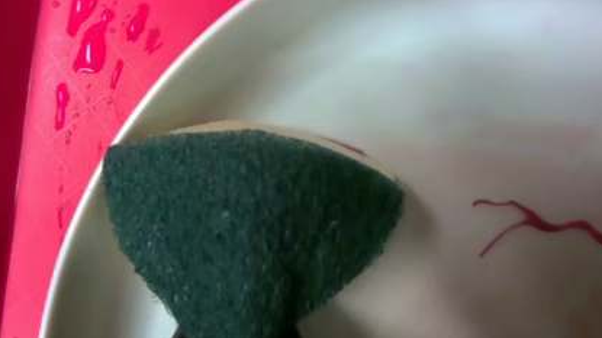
Going straight from the dark green sponge near (254,232) to the surface at (477,83) covers 5.4 centimetres.
The direct distance between the surface at (557,314) and the surface at (533,138) works out to 3.5 centimetres.
The photo places the dark green sponge near (254,232) at a depth of 7.4 centimetres.
